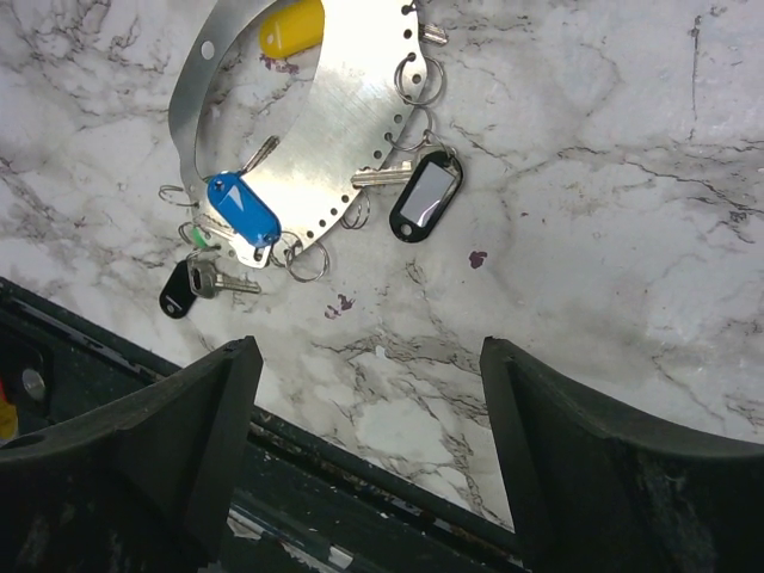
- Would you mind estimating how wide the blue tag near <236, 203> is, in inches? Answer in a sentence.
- The true width of the blue tag near <236, 203> is 0.9 inches.
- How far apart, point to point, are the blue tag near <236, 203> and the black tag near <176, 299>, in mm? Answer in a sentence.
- The 3D distance between the blue tag near <236, 203> and the black tag near <176, 299> comes to 94 millimeters.
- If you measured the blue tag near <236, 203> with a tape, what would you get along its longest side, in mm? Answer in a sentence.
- Physically, the blue tag near <236, 203> is about 50 millimeters in length.
